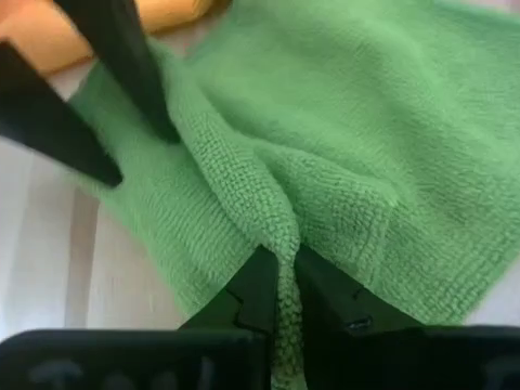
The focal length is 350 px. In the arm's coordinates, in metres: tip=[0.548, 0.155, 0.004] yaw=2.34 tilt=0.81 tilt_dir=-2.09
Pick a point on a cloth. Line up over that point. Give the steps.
Cloth: at (25, 22)
Going straight down, the gripper lands at: (279, 255)
Gap right in the image ≈ -0.133 m
Gap up in the image ≈ 0.136 m
Image right, in the arm's axes = (cos(yaw), sin(yaw)) = (cos(2.34), sin(2.34)) = (-0.696, 0.718)
Image up, in the arm's axes = (-sin(yaw), cos(yaw)) = (-0.718, -0.696)
Move = gap right × image right + gap up × image up = -0.133 × (-0.696, 0.718) + 0.136 × (-0.718, -0.696) = (-0.005, -0.190) m
New position = tip + move = (0.548, 0.155) + (-0.005, -0.190) = (0.543, -0.035) m
Distance to move = √((-0.005)² + (-0.190)²) = 0.190 m
Lined up before moving (within 0.02 m)? 0.190 ≥ 0.02, so no
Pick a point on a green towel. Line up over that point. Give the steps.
Green towel: at (381, 119)
Going straight down, the gripper lands at: (279, 255)
Gap right in the image ≈ 0.039 m
Gap up in the image ≈ 0.053 m
Image right, in the arm's axes = (cos(yaw), sin(yaw)) = (cos(2.34), sin(2.34)) = (-0.696, 0.718)
Image up, in the arm's axes = (-sin(yaw), cos(yaw)) = (-0.718, -0.696)
Move = gap right × image right + gap up × image up = 0.039 × (-0.696, 0.718) + 0.053 × (-0.718, -0.696) = (-0.065, -0.009) m
New position = tip + move = (0.548, 0.155) + (-0.065, -0.009) = (0.483, 0.146) m
Distance to move = √((-0.065)² + (-0.009)²) = 0.066 m
Lined up before moving (within 0.02 m)? 0.066 ≥ 0.02, so no
